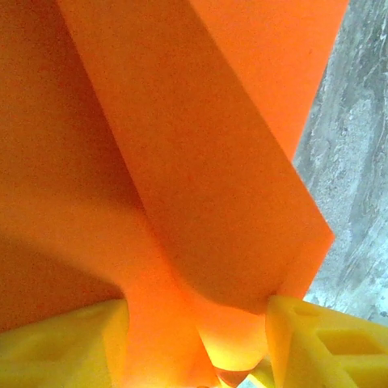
**Question:** How far back from the lens is the orange paper plane located at column 194, row 161?
[A] 15.0 centimeters
[B] 31.5 centimeters
[C] 7.2 centimeters
**Answer:** C

**Question:** closest to cam between the spot at pixel column 38, row 134 and the spot at pixel column 281, row 194?
[A] the spot at pixel column 281, row 194
[B] the spot at pixel column 38, row 134
**Answer:** B

**Question:** How far back from the lens is the spot at pixel column 86, row 325?
[A] 11.9 centimeters
[B] 2.6 centimeters
[C] 4.4 centimeters
[D] 7.2 centimeters
**Answer:** D

**Question:** Guess how far the spot at pixel column 243, row 325 is from the lens.
[A] 16.4 centimeters
[B] 10.2 centimeters
**Answer:** B

**Question:** Estimate how far from the lens the spot at pixel column 188, row 190 is.
[A] 7.5 centimeters
[B] 2.6 centimeters
[C] 4.5 centimeters
**Answer:** A

